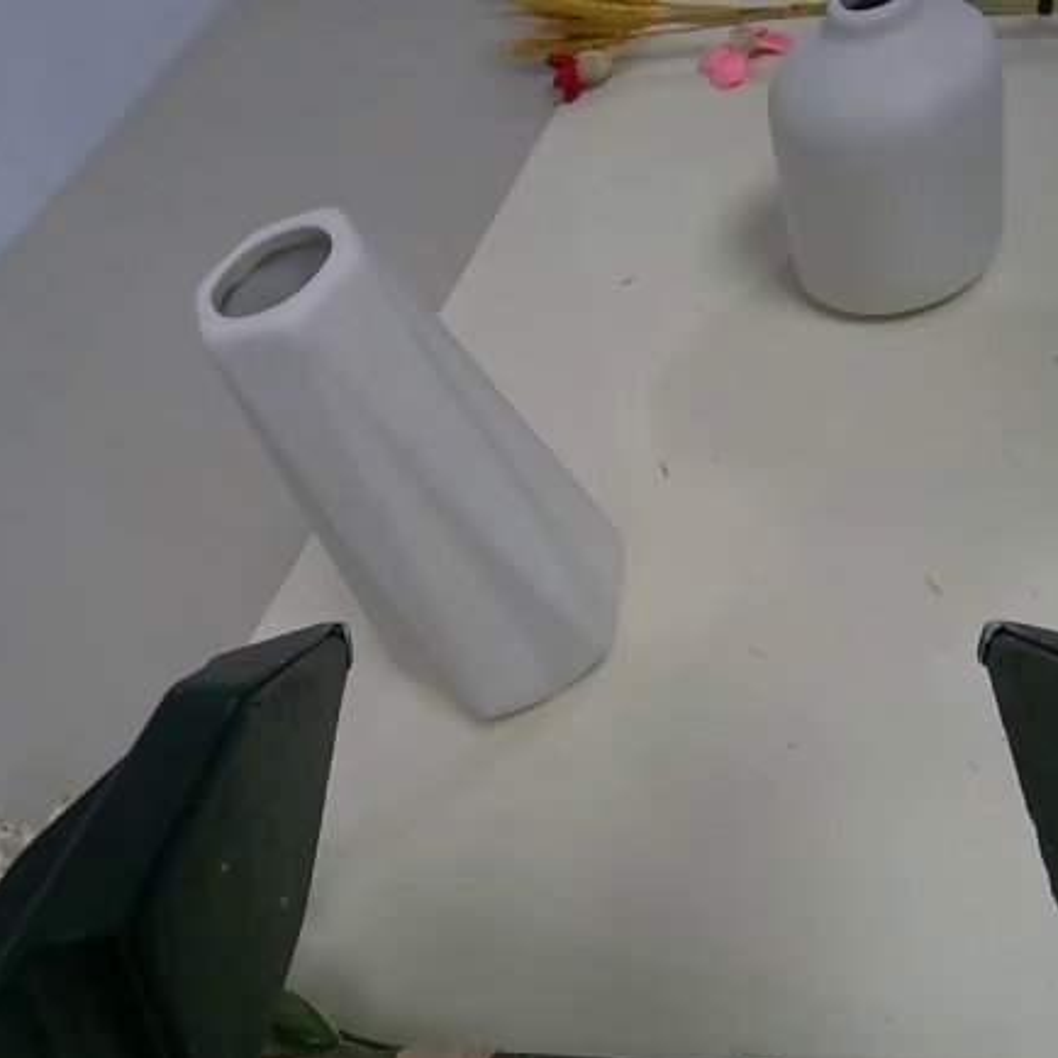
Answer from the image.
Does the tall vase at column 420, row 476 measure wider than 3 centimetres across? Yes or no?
yes
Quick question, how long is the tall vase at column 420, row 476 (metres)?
0.152 metres
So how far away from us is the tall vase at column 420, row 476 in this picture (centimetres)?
23.5 centimetres
